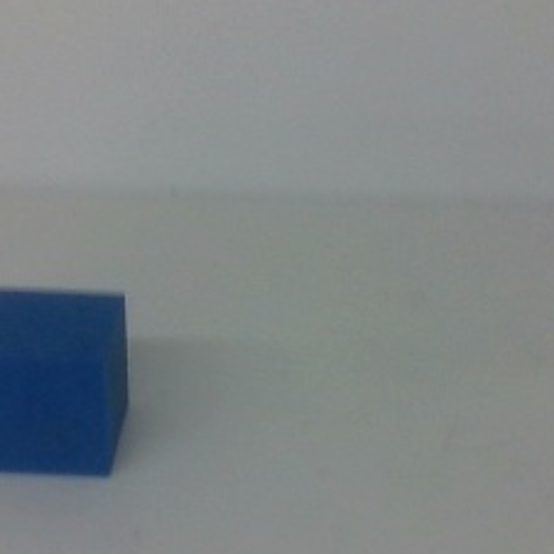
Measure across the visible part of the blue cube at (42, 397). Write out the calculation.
Actual size ~ 6.9 cm
Edges: (42, 290), (42, 474)
Size in the image = 474 - 290 = 184 px
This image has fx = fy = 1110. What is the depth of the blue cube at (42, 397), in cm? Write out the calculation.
Depth = focal length * actual size / size in the image = 1110 * 6.9 / 184 = 41.6 cm
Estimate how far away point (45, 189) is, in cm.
65.3
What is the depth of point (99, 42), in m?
0.61
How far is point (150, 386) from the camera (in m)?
0.47
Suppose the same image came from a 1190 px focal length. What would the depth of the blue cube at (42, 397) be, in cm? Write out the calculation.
Depth = focal length * actual size / size in the image = 1190 * 6.9 / 184 = 44.6 cm
